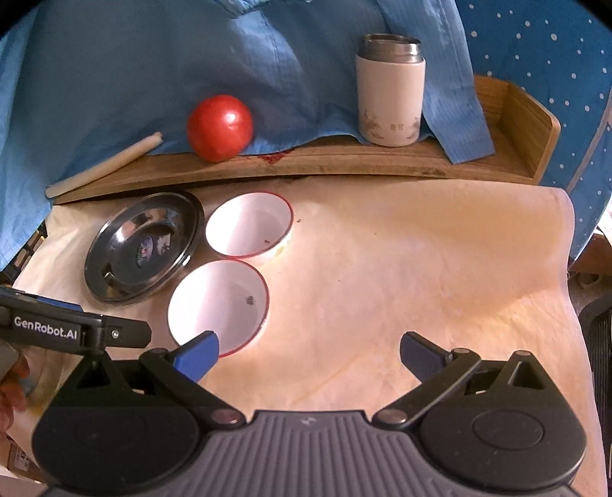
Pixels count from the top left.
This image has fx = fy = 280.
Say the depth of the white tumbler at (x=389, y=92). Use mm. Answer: approximately 202 millimetres
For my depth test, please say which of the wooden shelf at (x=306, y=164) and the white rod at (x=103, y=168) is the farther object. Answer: the white rod
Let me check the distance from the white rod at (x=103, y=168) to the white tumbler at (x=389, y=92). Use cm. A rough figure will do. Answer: approximately 35 centimetres
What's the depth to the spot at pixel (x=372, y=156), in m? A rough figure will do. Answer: approximately 0.24 metres
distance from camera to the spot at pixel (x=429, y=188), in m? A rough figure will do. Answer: approximately 0.23 metres
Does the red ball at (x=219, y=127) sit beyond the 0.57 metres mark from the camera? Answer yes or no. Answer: no
